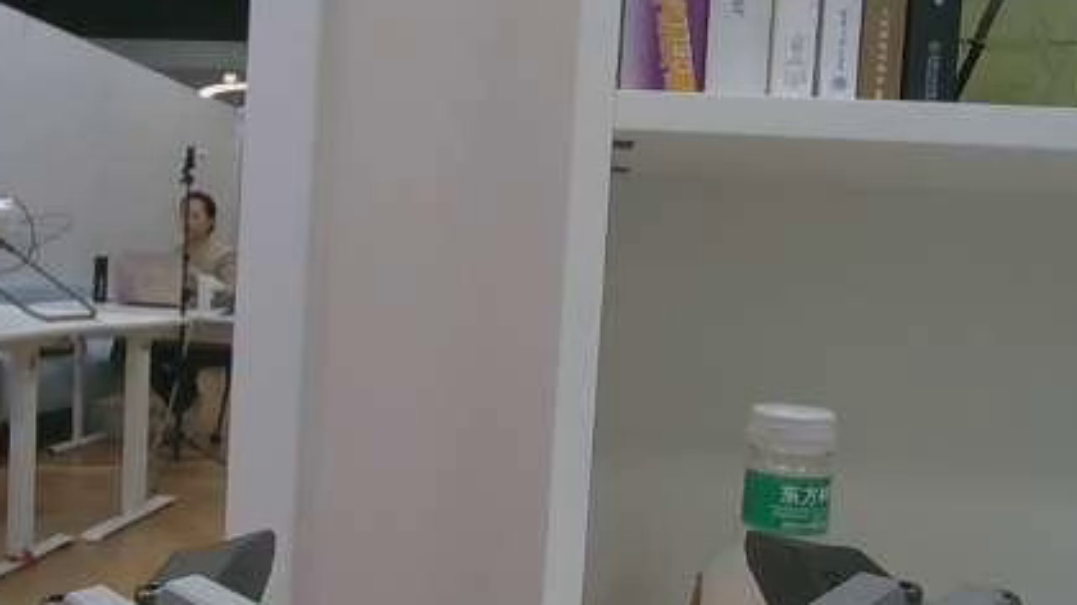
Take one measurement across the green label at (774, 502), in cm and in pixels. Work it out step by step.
True span: about 4.0 cm
Opposite edges: (742, 499), (829, 508)
Span in pixels = sqrt((829 - 742)^2 + (508 - 499)^2) = 87 px
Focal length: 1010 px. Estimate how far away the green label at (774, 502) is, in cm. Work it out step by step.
Depth = focal length * true span / span in pixels = 1010 * 4.0 / 87 = 46.4 cm
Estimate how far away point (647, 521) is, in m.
0.698
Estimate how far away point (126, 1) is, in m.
6.543
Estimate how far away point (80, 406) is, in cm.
481.1
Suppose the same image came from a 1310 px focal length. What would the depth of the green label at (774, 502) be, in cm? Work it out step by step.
Depth = focal length * true span / span in pixels = 1310 * 4.0 / 87 = 60.2 cm
